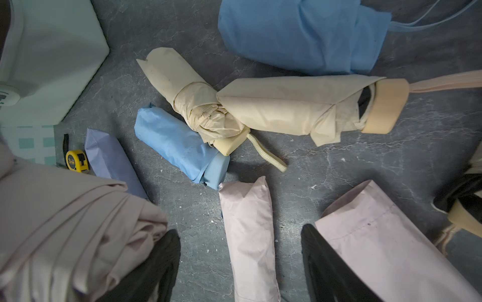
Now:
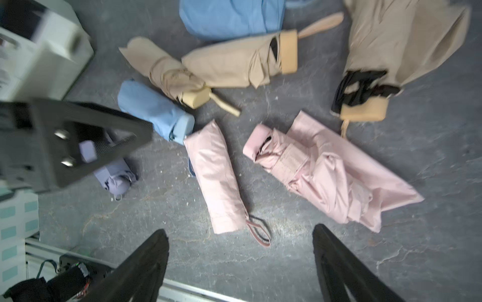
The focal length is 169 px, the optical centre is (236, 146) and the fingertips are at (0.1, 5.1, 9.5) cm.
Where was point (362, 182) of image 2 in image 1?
out of view
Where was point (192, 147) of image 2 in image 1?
[231, 208]
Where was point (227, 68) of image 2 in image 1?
[280, 115]
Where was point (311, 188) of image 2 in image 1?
out of view
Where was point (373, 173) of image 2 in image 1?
out of view
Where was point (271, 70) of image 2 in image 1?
[346, 126]
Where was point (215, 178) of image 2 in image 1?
[253, 257]
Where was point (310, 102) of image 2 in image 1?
[397, 177]
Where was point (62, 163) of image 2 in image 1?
out of view
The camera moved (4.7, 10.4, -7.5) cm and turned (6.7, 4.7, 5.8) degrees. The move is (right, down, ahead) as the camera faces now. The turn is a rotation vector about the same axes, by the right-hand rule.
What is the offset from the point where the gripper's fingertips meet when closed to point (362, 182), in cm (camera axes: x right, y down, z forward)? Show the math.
Match in image 1: out of view, so can't triangulate
Depth by eye ≈ 22.7 cm
Right of the camera ≈ 16.9 cm
Down from the camera ≈ 4.6 cm
From the fingertips = (right, down, depth) − fingertips = (16.9, 4.6, 22.7) − (0.1, 5.1, 9.5) = (16.8, -0.5, 13.2) cm
Would closing now pinch that exact spot? no
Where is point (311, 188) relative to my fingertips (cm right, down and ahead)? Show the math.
Match in image 1: out of view, so can't triangulate
Depth by eye ≈ 22.2 cm
Right of the camera ≈ 9.8 cm
Down from the camera ≈ 5.2 cm
From the fingertips = (right, down, depth) − fingertips = (9.8, 5.2, 22.2) − (0.1, 5.1, 9.5) = (9.7, 0.1, 12.7) cm
Would closing now pinch that exact spot? no
